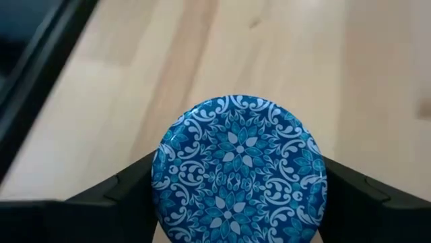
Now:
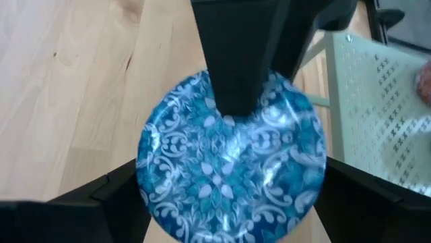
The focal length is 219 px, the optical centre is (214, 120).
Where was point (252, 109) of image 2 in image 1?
moved
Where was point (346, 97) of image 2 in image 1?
out of view
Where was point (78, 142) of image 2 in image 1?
out of view
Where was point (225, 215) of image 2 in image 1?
out of view
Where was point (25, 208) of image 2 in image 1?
on the gripper
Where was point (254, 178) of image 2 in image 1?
moved
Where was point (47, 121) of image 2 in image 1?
out of view
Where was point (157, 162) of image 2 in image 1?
moved
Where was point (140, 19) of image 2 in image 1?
out of view
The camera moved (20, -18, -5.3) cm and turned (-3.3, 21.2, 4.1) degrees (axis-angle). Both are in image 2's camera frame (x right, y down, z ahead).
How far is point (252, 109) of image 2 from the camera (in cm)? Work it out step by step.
Same point in image 1: it moved, so can't triangulate
Depth ≈ 7.3 cm
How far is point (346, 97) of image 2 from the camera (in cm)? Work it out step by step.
Same point in image 1: out of view, so can't triangulate
Depth ≈ 22.1 cm
